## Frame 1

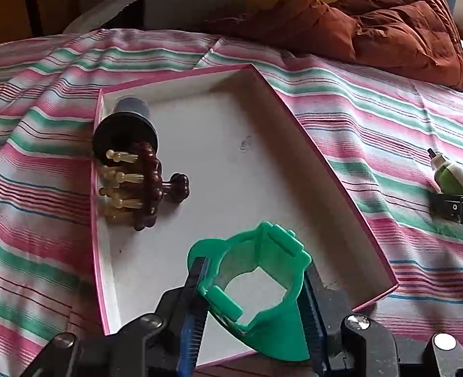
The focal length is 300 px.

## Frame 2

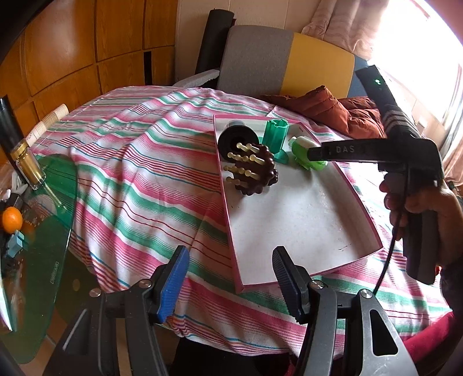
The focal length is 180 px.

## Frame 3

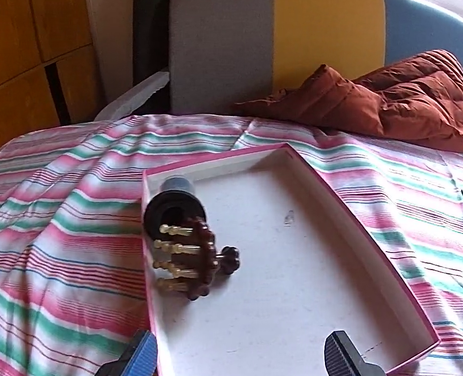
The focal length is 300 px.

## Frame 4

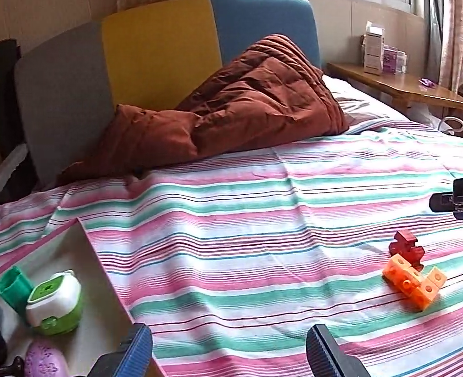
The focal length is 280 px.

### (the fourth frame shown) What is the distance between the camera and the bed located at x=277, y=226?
Approx. 0.312 metres.

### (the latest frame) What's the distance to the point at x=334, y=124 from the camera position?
Approx. 0.529 metres.

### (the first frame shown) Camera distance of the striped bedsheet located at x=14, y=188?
Approx. 0.253 metres.

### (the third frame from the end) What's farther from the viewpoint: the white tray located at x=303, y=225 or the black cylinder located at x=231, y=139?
The black cylinder.

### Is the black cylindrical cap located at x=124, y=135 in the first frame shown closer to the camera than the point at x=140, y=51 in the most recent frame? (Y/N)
Y.

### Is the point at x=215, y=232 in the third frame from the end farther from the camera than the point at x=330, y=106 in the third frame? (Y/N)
N.

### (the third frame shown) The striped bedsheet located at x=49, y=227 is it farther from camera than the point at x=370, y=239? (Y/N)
Y.

